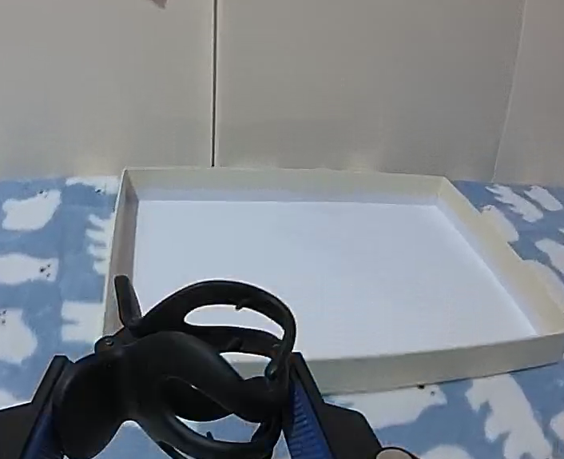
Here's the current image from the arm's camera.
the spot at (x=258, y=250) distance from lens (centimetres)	40
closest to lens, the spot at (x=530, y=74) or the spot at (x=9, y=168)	spot at (x=9, y=168)
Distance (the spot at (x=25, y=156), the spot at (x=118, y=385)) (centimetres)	44
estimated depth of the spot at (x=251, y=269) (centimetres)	38
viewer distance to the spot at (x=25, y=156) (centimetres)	45
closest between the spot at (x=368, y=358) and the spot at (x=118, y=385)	spot at (x=118, y=385)
